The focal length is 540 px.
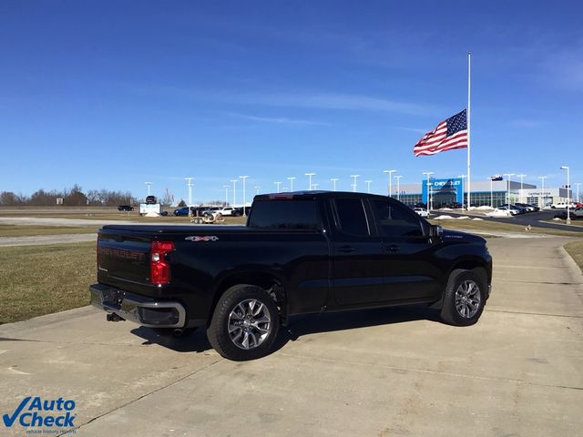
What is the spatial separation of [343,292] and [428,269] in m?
1.45

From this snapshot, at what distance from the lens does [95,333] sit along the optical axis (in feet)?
22.9

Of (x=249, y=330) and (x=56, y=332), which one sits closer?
(x=249, y=330)

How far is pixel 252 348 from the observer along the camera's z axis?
5.78 m

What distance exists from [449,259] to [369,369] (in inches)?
100

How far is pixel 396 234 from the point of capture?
700 centimetres

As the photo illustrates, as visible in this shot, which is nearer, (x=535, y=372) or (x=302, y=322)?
(x=535, y=372)

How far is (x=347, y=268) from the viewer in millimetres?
6406

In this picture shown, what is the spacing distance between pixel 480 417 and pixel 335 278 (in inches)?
95.5

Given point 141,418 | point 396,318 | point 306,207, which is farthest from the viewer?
point 396,318

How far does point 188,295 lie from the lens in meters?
5.38

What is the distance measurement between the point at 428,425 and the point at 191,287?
101 inches

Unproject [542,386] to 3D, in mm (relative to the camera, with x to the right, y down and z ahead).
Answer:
(2300, 1540, 4980)

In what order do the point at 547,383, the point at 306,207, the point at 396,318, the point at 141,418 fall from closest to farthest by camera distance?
1. the point at 141,418
2. the point at 547,383
3. the point at 306,207
4. the point at 396,318

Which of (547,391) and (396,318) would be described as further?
(396,318)

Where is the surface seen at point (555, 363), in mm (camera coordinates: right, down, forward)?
(2762, 1522, 5691)

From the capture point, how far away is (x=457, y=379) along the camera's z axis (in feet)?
16.9

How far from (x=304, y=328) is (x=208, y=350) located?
1.56m

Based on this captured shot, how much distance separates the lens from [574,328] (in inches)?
288

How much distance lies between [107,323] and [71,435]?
12.6 ft

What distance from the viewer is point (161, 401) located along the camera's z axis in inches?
180

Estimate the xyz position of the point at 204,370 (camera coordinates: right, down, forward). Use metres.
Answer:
(-0.87, 1.52, 5.45)

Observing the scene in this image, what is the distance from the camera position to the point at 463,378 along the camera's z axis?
5191 mm
